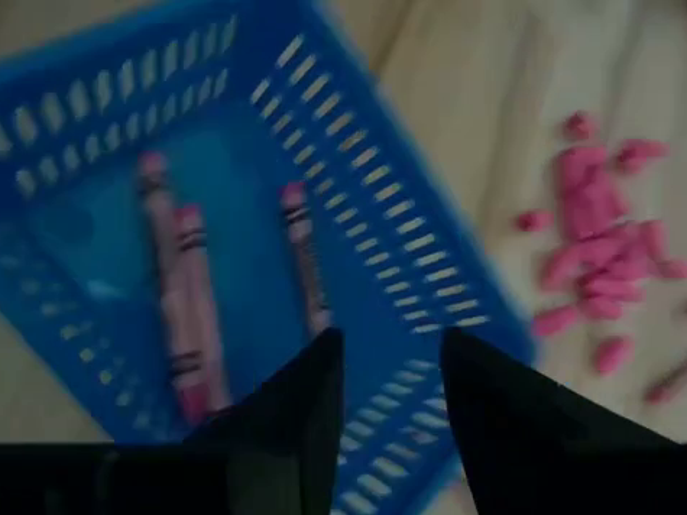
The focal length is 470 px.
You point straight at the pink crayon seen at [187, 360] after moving 6.4 cm to the left and 2.8 cm down.
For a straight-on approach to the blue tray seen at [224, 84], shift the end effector 5.6 cm to the left and 5.7 cm up.
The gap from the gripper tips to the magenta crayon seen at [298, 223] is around 8.4 cm.
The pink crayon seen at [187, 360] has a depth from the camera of 15.4 cm.
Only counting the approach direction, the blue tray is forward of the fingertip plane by 8.4 cm.
